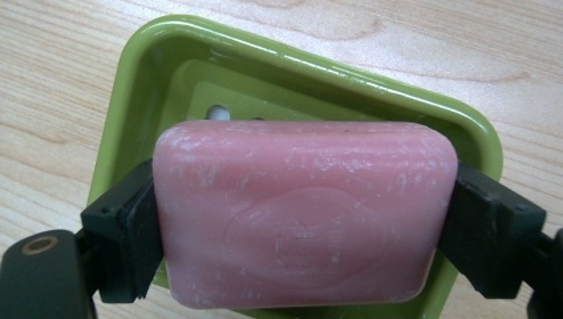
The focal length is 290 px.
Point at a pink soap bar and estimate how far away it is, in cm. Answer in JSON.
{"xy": [303, 202], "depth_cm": 6.6}
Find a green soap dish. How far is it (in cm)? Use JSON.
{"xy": [195, 64], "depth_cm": 11.2}
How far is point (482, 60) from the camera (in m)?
0.119
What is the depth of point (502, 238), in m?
0.061
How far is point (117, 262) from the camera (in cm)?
6.1
